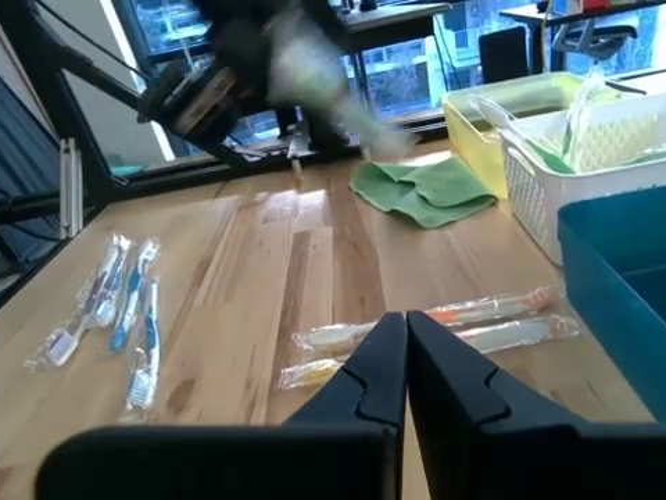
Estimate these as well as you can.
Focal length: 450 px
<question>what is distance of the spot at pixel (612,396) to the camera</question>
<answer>0.243 meters</answer>
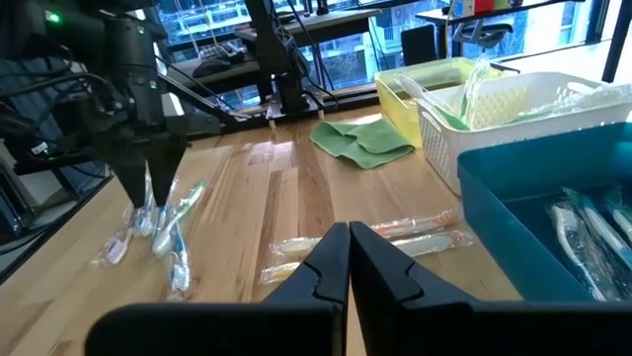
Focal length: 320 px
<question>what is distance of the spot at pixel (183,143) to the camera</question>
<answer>0.365 meters</answer>
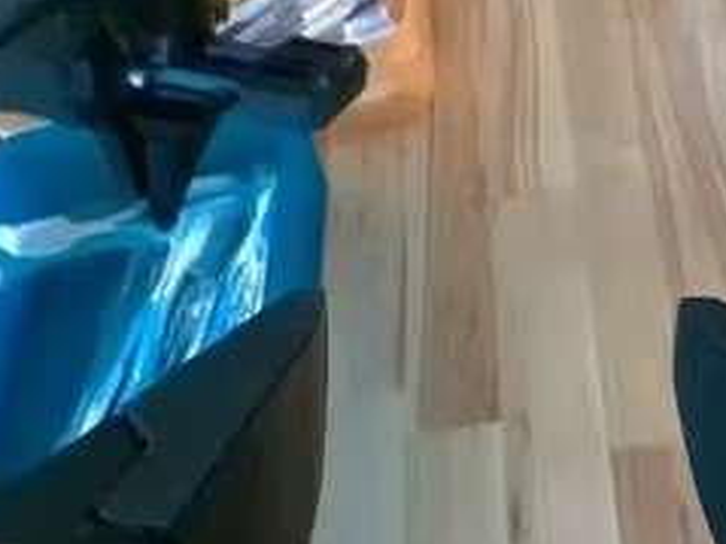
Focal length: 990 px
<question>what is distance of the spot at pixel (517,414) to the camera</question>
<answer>0.432 meters</answer>
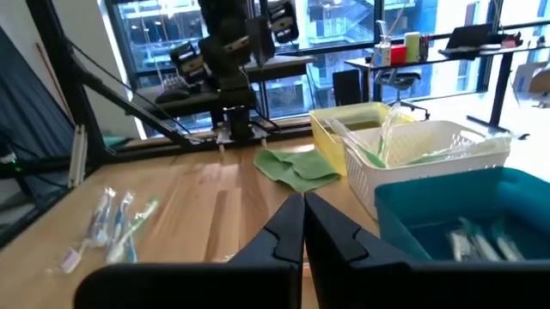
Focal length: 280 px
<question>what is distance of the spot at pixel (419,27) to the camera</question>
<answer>3.593 meters</answer>
